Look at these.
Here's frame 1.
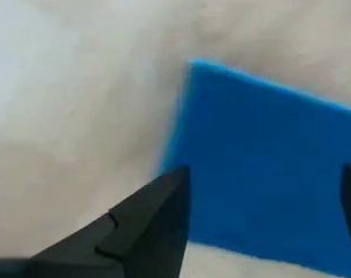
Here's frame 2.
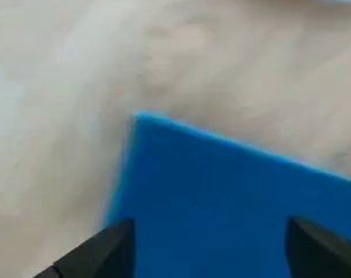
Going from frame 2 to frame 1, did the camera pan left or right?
Left.
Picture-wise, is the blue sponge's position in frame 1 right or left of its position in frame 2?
Right.
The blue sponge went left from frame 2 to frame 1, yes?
No.
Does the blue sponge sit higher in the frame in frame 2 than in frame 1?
No.
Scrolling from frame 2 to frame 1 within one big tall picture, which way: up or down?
Down.
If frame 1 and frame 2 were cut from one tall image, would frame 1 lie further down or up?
Down.
